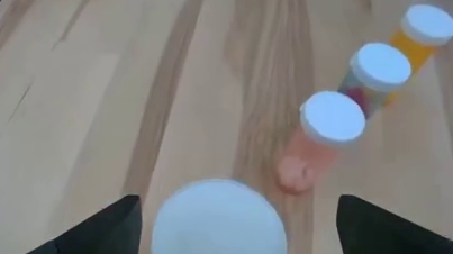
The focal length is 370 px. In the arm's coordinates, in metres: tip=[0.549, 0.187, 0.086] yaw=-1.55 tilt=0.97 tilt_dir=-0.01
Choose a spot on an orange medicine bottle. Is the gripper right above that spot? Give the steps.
Orange medicine bottle: at (332, 126)
Going straight down, the gripper lands at: (224, 225)
Error right in the picture ≈ 0.048 m
Error up in the picture ≈ 0.047 m
Picture right, in the arm's axes = (cos(yaw), sin(yaw)) = (cos(-1.55), sin(-1.55)) = (0.021, -1.000)
Picture up, in the arm's axes = (-sin(yaw), cos(yaw)) = (1.000, 0.021)
Move = error right × picture right + error up × picture up = 0.048 × (0.021, -1.000) + 0.047 × (1.000, 0.021) = (0.048, -0.047) m
Goal = tip + move = (0.549, 0.187) + (0.048, -0.047) = (0.597, 0.140) m
Distance to move = √(0.048² + (-0.047)²) = 0.067 m
Lined up (within 0.02 m)? 0.067 ≥ 0.02, so no
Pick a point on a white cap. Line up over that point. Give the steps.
White cap: at (426, 23)
Going straight down, the gripper lands at: (224, 225)
Error right in the picture ≈ 0.113 m
Error up in the picture ≈ 0.118 m
Picture right, in the arm's axes = (cos(yaw), sin(yaw)) = (cos(-1.55), sin(-1.55)) = (0.021, -1.000)
Picture up, in the arm's axes = (-sin(yaw), cos(yaw)) = (1.000, 0.021)
Move = error right × picture right + error up × picture up = 0.113 × (0.021, -1.000) + 0.118 × (1.000, 0.021) = (0.120, -0.111) m
Goal = tip + move = (0.549, 0.187) + (0.120, -0.111) = (0.669, 0.076) m
Distance to move = √(0.120² + (-0.111)²) = 0.163 m
Lined up to begin with (within 0.02 m)? 0.163 ≥ 0.02, so no
